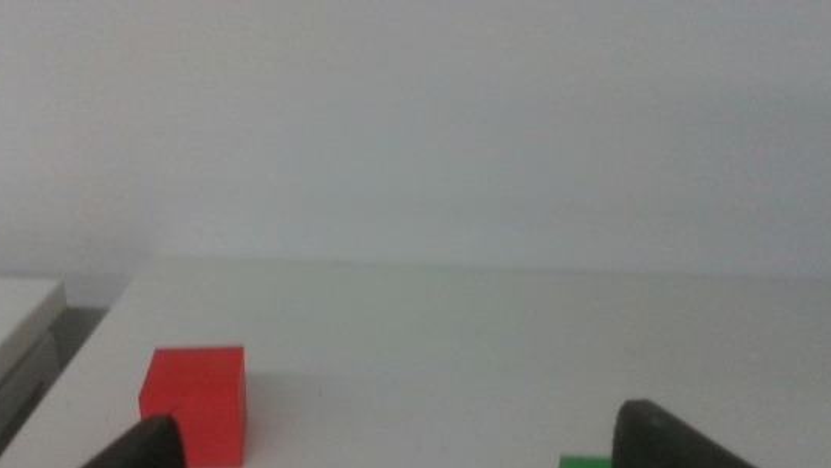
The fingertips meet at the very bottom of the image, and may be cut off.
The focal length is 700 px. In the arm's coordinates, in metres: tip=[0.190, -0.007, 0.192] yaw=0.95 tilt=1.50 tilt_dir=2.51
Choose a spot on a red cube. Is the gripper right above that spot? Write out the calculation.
Red cube: at (198, 405)
Spot straight below the gripper: below the picture
Offset right in the picture ≈ -0.088 m
Offset up in the picture ≈ 0.212 m
Picture right, in the arm's axes = (cos(yaw), sin(yaw)) = (cos(0.95), sin(0.95)) = (0.582, 0.813)
Picture up, in the arm's axes = (-sin(yaw), cos(yaw)) = (-0.813, 0.582)
Move = offset right * picture right + offset up * picture up = -0.088 * (0.582, 0.813) + 0.212 * (-0.813, 0.582) = (-0.224, 0.052) m
Goal = tip + move = (0.190, -0.007) + (-0.224, 0.052) = (-0.034, 0.045) m
Length of the move = sqrt((-0.224)^2 + 0.052^2) = 0.230 m
Lined up (within 0.02 m)? 0.230 >= 0.02, so no
